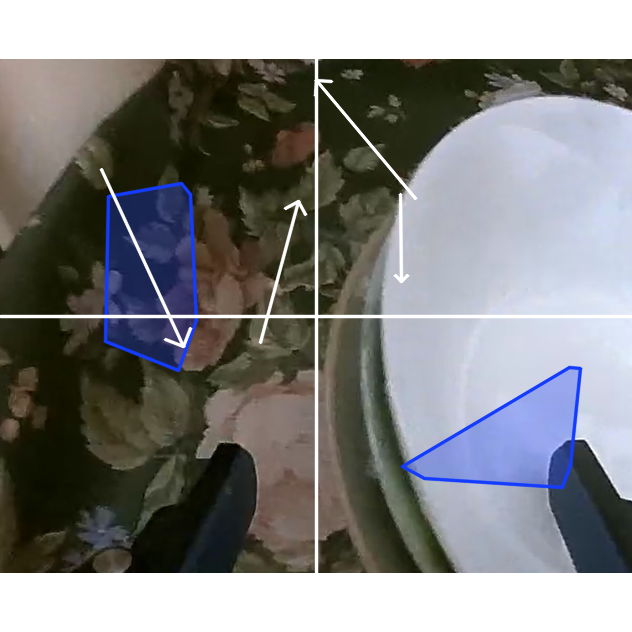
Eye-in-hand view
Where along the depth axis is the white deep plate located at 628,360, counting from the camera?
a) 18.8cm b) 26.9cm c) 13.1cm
c) 13.1cm
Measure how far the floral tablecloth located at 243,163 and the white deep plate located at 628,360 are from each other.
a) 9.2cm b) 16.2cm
b) 16.2cm
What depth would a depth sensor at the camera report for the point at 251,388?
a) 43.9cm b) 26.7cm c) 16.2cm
c) 16.2cm
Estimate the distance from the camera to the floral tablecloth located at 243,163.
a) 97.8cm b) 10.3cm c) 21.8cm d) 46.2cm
c) 21.8cm
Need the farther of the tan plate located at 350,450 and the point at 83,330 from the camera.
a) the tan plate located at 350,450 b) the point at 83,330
b) the point at 83,330
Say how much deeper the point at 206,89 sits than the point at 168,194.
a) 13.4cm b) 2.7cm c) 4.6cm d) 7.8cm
b) 2.7cm
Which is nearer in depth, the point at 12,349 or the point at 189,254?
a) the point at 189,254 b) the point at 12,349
b) the point at 12,349
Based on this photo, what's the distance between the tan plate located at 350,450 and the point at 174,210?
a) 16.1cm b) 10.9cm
b) 10.9cm
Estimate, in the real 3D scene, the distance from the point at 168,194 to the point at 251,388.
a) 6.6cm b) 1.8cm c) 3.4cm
a) 6.6cm
